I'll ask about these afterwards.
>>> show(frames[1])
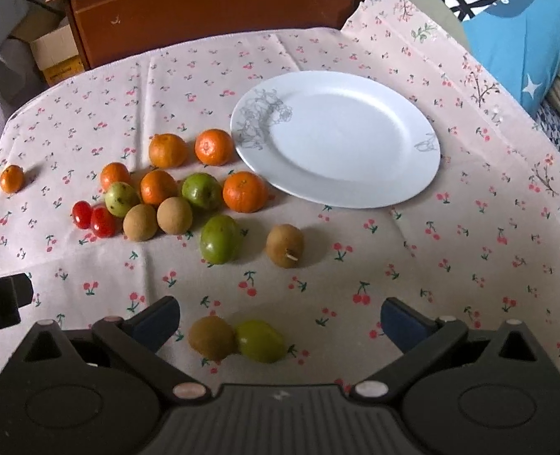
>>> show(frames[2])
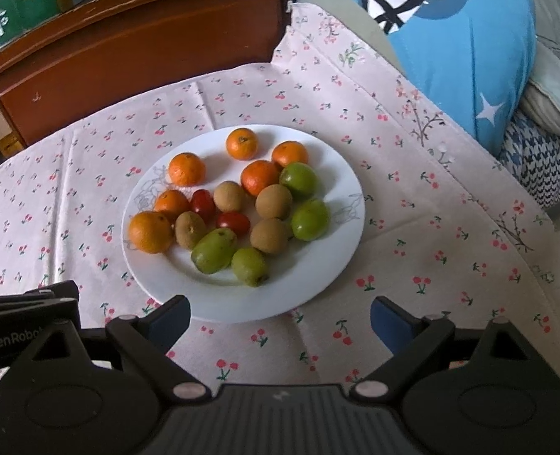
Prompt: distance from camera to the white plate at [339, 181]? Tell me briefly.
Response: 26.5 centimetres.

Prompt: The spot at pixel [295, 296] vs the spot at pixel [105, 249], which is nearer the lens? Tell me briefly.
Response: The spot at pixel [295, 296] is closer.

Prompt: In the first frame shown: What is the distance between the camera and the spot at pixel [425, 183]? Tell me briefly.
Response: Roughly 24.6 centimetres from the viewpoint.

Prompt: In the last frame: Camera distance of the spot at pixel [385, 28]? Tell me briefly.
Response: Looks like 21.2 centimetres.

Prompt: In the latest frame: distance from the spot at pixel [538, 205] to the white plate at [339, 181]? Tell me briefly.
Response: That's roughly 17.0 centimetres.

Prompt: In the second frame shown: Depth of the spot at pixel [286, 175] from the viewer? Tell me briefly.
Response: I'd say 24.5 centimetres.

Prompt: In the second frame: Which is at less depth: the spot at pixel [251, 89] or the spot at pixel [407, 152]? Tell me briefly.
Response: The spot at pixel [407, 152].

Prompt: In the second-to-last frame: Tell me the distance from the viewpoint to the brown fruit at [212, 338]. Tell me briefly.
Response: Its depth is about 16.9 centimetres.

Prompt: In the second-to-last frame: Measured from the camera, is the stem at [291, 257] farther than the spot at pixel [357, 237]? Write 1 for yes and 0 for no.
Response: 0

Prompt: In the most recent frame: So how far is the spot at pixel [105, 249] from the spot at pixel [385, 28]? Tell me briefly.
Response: Around 31.5 centimetres, point to point.

